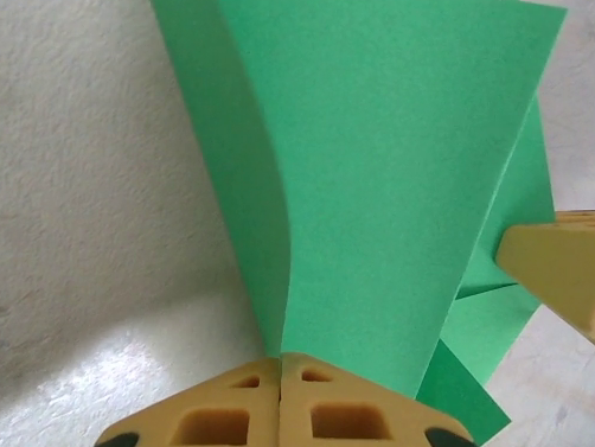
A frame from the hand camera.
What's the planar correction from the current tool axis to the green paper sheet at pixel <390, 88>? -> 2.4 centimeters right, then 5.1 centimeters up
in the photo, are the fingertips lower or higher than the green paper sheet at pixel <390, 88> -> lower
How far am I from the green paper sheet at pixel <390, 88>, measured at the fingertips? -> 6.5 centimeters
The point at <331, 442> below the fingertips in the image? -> yes
